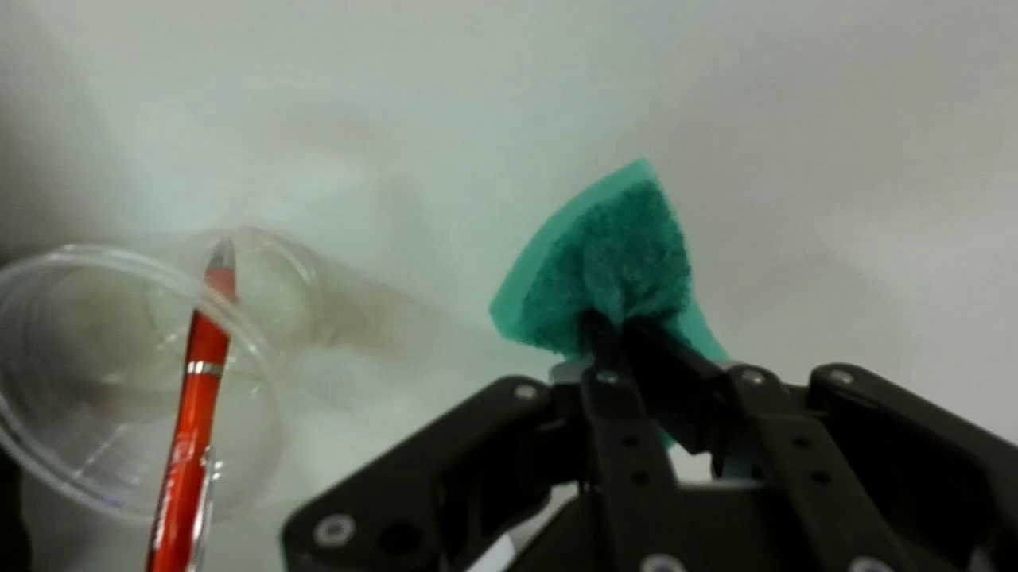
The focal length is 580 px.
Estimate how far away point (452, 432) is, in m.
0.107
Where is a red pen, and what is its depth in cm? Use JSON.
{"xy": [194, 398], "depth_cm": 17.3}
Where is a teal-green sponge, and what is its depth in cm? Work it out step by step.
Location: (611, 255)
Opposite edges: (497, 330), (689, 258)
Apparent size = √((689 − 497)² + (330 − 258)²) = 205 px
Real size ≈ 6.1 cm
Distance = focal length × real size ÷ apparent size = 580 × 6.1 ÷ 205 = 17.3 cm
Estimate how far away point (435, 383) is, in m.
0.251
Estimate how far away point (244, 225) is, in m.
0.228
